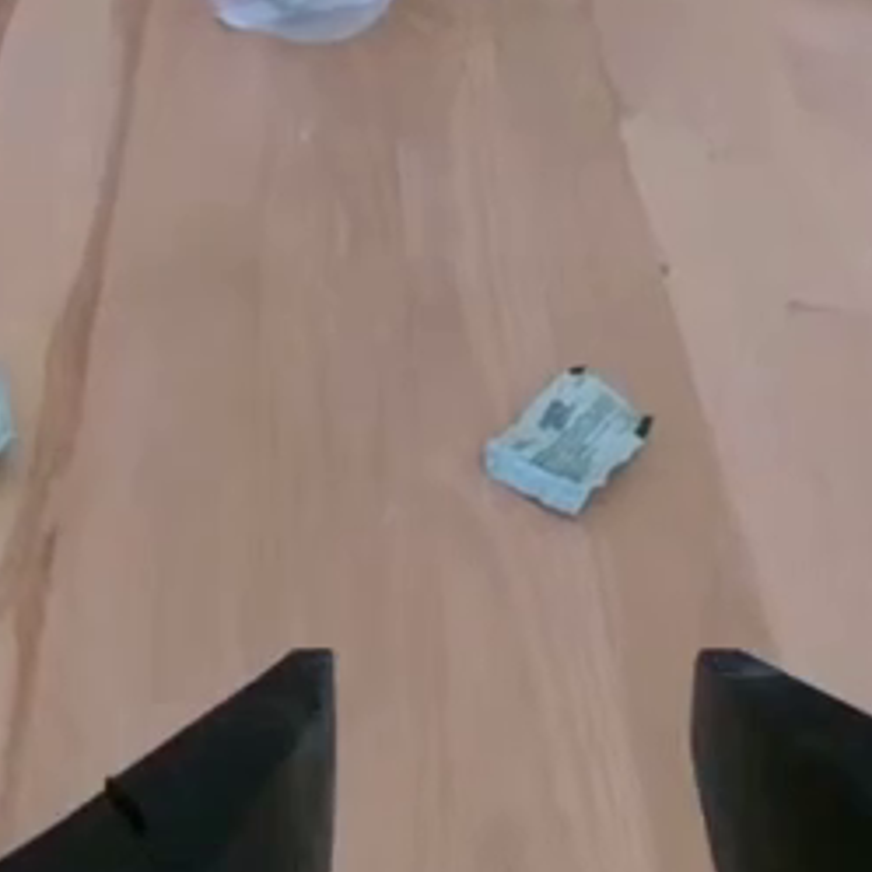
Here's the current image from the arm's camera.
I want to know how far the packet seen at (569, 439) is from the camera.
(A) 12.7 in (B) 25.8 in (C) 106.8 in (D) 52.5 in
(A)
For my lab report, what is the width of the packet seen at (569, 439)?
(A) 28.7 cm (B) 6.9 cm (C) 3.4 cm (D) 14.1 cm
(C)
